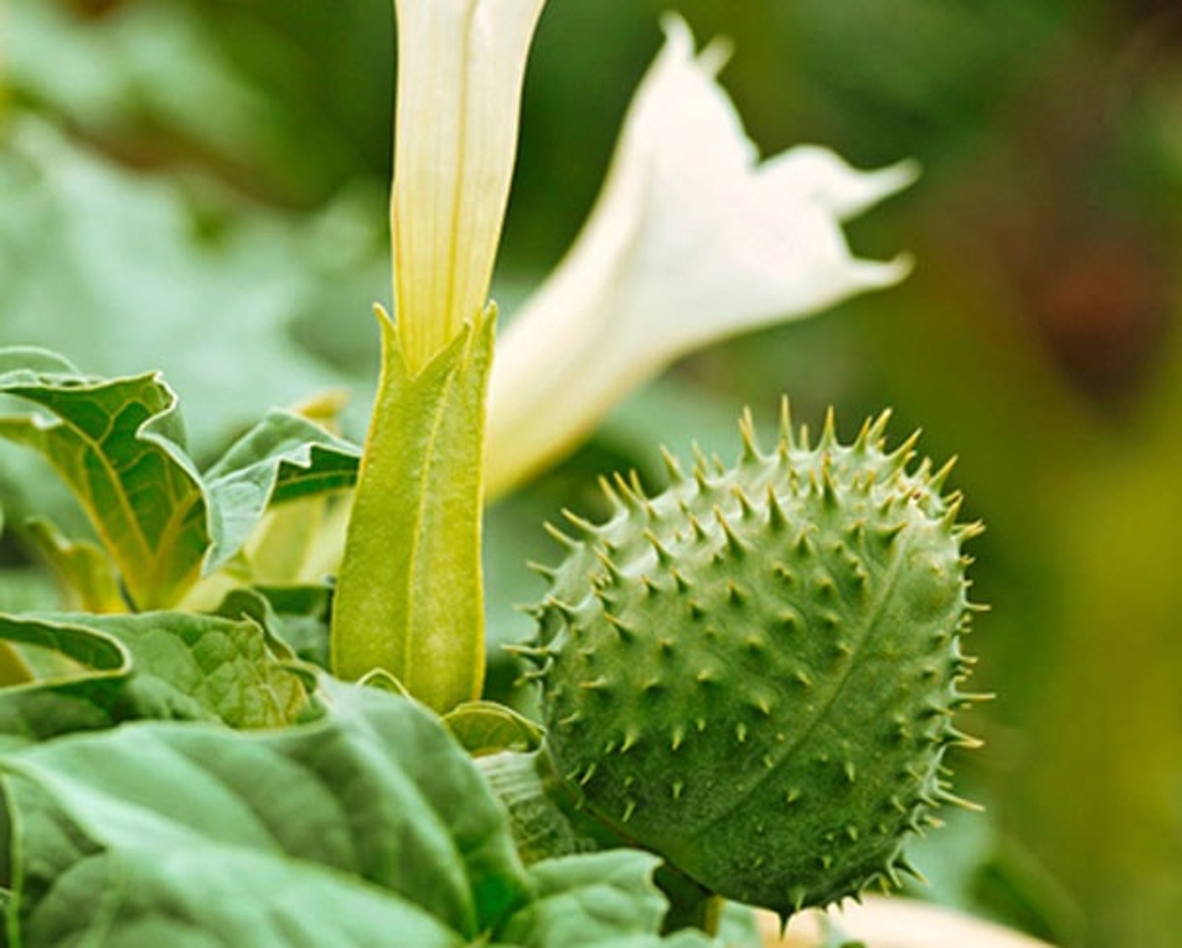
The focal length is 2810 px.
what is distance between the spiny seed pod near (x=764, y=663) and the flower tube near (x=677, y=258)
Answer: About 102 millimeters.
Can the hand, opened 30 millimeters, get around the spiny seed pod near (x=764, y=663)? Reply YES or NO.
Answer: NO
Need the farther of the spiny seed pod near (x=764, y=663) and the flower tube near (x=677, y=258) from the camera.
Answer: The flower tube is more distant.
